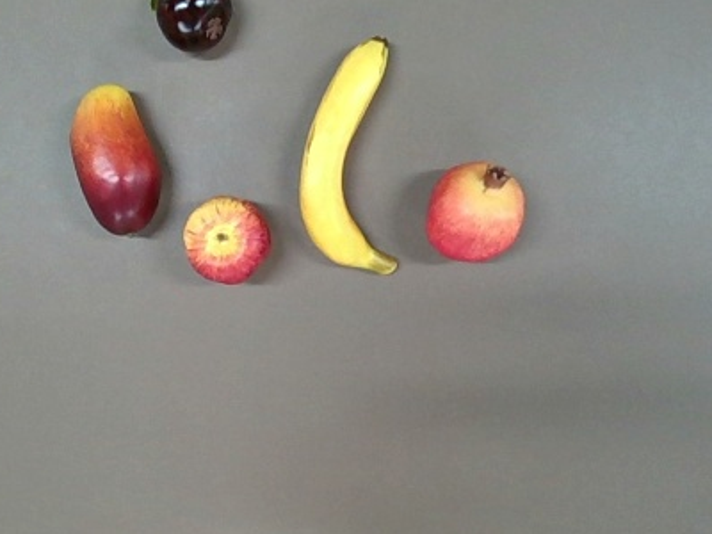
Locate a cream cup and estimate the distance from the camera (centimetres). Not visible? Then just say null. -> null
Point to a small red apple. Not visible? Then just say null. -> (226, 239)
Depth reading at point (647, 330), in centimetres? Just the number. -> 62.9
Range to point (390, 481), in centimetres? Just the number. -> 63.4
